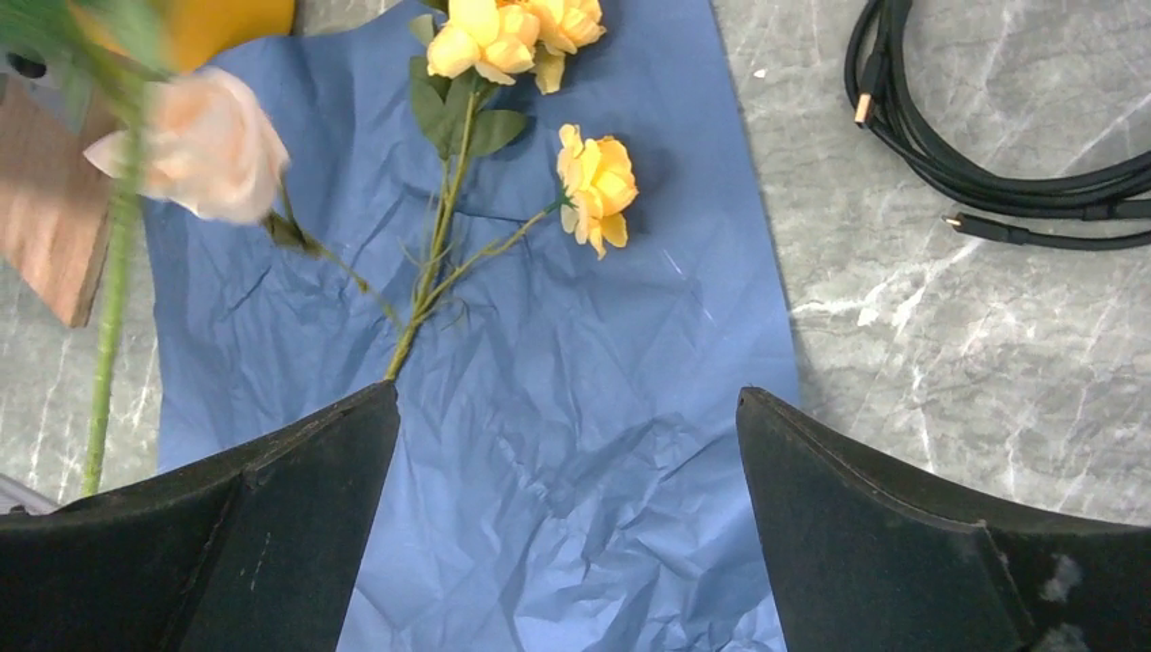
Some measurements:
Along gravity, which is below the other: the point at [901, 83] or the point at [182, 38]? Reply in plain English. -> The point at [901, 83] is lower.
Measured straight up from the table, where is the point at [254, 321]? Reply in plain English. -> It's 2.1 centimetres up.
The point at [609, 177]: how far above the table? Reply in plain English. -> It's 3.9 centimetres up.
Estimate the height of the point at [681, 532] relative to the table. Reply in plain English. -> It's 1.8 centimetres up.
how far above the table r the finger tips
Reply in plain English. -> I'd estimate 18.7 centimetres.
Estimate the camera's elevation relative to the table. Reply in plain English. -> It's 31.9 centimetres up.
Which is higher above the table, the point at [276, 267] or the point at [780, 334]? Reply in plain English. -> It's the point at [276, 267].
